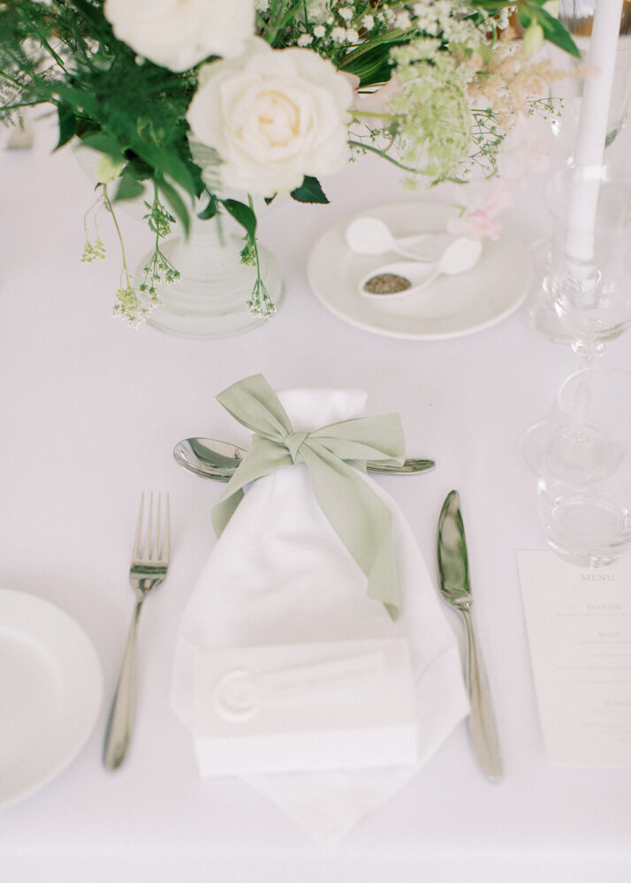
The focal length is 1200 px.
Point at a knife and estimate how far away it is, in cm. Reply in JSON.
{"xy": [465, 602], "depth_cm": 77.9}
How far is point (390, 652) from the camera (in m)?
0.700
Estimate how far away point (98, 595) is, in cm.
79.6
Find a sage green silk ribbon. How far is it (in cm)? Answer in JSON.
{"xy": [327, 475], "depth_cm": 80.7}
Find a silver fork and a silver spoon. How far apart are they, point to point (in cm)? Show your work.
Silver fork: pixel (140, 584), depth ≈ 79.7 cm
Silver spoon: pixel (231, 456), depth ≈ 87.1 cm
Offset in the image plane ≈ 10.2 cm
Depth offset = 87.1 - 79.7 = 7.4 cm
Distance = √(offset in the image plane² + depth offset²) = √(10.2² + 7.4²) = 12.6 cm
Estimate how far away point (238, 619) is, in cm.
75.8
